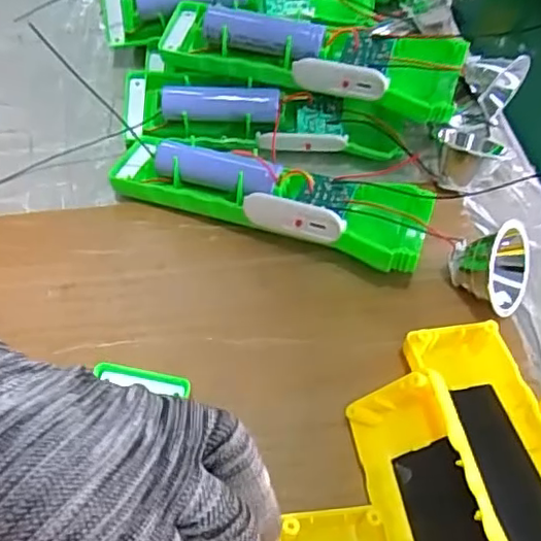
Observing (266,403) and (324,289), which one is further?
(324,289)

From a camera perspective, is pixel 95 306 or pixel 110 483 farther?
pixel 95 306

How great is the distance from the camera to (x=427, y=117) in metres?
0.335

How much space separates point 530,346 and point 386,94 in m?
0.144

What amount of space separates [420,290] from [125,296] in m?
0.146

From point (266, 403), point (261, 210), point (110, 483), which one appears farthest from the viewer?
point (261, 210)

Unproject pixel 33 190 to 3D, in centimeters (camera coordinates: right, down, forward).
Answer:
(-13.2, -4.4, 33.2)

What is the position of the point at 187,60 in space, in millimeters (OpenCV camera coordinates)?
(-48, -115, 347)

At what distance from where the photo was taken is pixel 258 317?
11.50 inches

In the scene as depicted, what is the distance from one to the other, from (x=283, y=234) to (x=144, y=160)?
89 millimetres

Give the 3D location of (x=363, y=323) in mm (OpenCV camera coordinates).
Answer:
(43, 26, 299)

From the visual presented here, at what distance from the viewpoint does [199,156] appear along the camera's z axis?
1.041ft

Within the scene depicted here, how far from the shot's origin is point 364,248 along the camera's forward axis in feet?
0.968

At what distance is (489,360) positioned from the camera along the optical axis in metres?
0.281

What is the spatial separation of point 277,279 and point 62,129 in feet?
0.546

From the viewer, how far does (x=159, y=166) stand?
32.0 centimetres

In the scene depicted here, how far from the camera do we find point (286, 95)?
1.144 ft

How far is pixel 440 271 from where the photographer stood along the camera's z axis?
1.049 ft

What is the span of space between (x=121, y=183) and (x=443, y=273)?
17.2cm

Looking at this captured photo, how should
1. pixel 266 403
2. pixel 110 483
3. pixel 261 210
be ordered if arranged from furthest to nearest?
pixel 261 210 → pixel 266 403 → pixel 110 483

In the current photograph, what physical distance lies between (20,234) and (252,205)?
0.123 meters

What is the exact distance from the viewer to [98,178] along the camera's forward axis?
339mm
